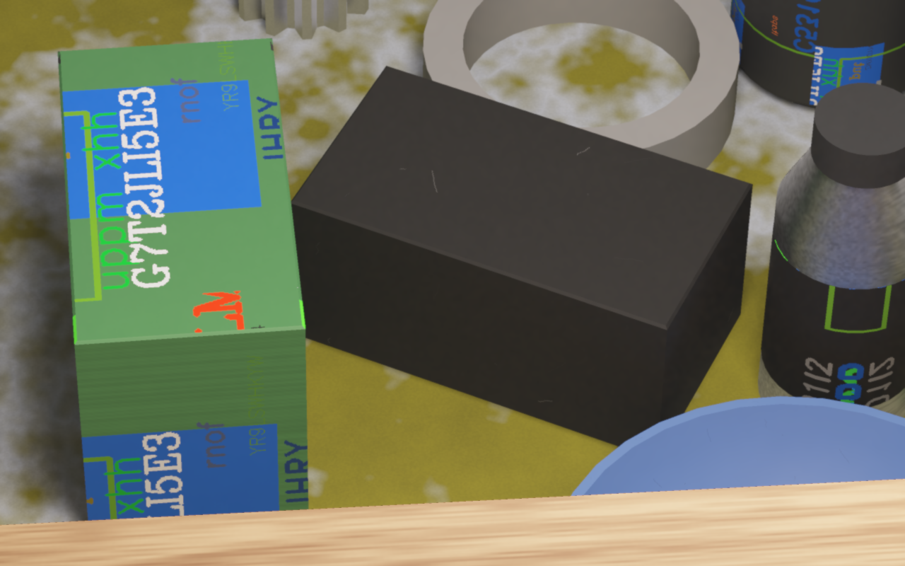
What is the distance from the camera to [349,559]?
0.618 meters

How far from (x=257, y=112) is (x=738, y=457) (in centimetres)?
17.3

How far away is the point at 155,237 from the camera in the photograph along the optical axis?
1134mm

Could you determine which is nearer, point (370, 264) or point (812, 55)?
point (370, 264)

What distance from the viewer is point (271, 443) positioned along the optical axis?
114.3 cm

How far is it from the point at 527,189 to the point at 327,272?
0.214ft

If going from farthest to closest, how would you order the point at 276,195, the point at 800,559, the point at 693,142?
the point at 693,142
the point at 276,195
the point at 800,559

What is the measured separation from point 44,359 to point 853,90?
0.857 feet

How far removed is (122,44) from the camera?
1.311 metres

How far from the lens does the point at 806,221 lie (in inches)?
44.86

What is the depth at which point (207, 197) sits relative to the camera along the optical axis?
3.760ft

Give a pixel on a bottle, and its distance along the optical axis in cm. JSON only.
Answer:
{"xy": [841, 258], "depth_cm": 113.7}

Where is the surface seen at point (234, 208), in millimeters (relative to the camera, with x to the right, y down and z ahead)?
(-62, -21, 1143)

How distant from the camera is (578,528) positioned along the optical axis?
0.623 m

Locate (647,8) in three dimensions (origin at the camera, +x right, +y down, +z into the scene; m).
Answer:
(0.064, -0.090, 1.307)

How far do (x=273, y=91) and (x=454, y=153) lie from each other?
59mm

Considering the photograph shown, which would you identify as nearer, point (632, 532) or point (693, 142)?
point (632, 532)

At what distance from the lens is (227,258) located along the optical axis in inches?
44.44
